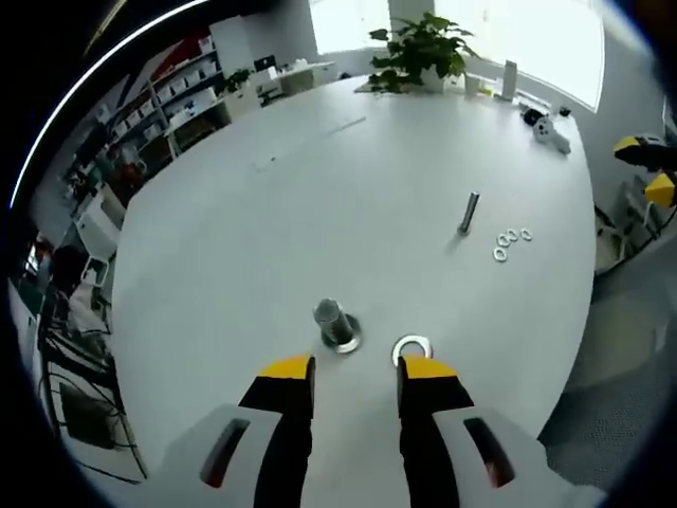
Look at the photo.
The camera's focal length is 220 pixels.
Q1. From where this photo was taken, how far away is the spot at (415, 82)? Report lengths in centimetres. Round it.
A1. 55 centimetres from the camera.

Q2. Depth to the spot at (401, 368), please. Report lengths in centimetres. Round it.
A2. I'd estimate 9 centimetres.

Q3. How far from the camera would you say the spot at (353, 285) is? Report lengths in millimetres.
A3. I'd estimate 230 millimetres.

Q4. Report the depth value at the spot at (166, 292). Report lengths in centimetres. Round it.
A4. Somewhere near 26 centimetres.

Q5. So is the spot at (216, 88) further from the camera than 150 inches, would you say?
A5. No

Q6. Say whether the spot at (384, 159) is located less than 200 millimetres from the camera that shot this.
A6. No

